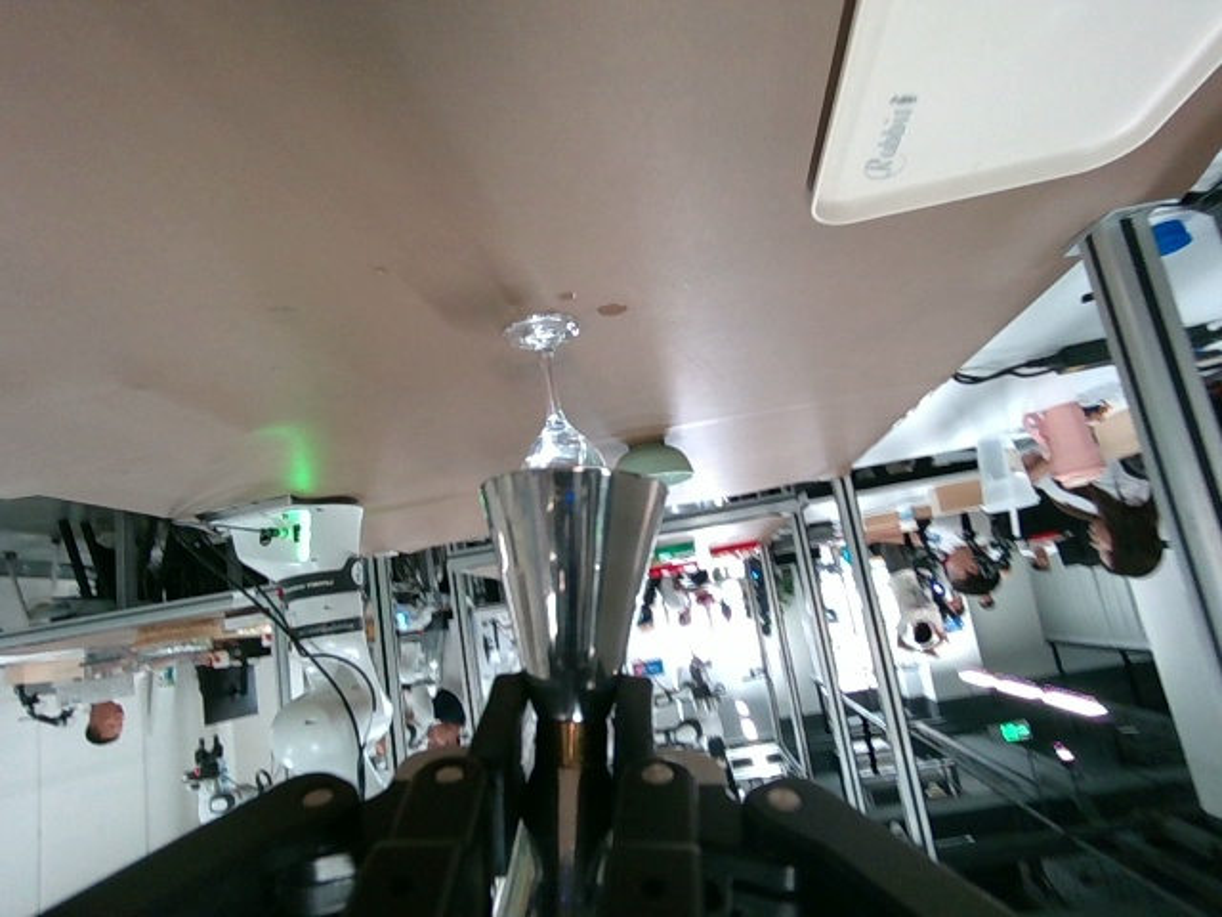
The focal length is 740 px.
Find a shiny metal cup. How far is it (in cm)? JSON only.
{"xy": [575, 530], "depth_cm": 14.2}
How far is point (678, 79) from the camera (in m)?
0.372
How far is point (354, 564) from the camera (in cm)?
117.5
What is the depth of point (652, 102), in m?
0.385
